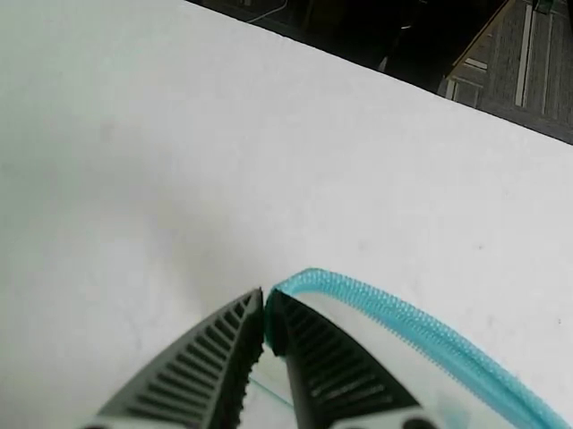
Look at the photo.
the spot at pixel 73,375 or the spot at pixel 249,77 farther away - the spot at pixel 249,77
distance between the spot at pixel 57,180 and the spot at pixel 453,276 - 31.2 centimetres
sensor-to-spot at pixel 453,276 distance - 31.7 centimetres
